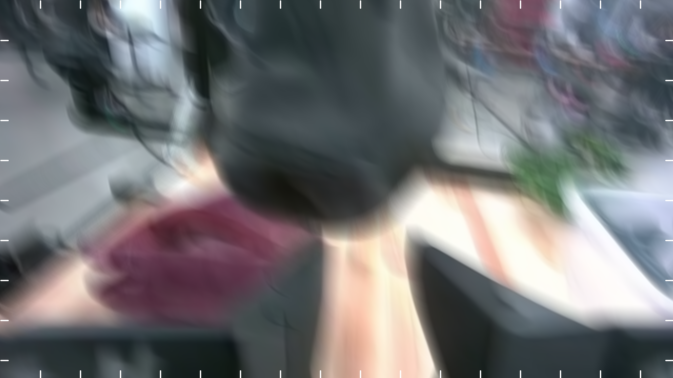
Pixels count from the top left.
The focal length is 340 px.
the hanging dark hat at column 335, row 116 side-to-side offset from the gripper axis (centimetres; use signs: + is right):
-1.2
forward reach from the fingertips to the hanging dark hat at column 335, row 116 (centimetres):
4.8
